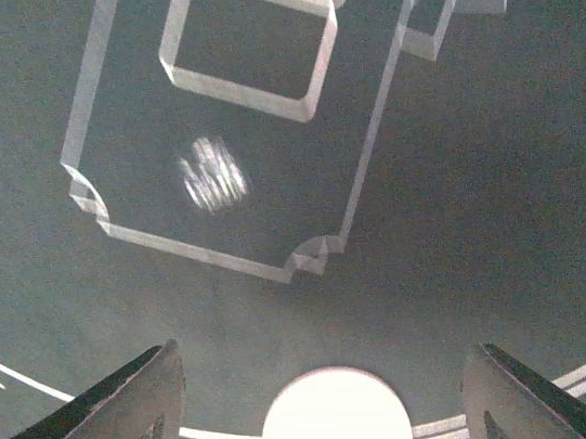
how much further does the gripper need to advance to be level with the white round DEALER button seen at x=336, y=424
About 2.3 cm.

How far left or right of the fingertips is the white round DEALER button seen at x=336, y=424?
0.5 cm right.

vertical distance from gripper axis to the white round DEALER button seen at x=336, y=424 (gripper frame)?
4.7 cm down.

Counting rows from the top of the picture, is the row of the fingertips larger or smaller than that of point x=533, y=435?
Smaller.

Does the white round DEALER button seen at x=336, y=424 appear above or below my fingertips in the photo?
Below.

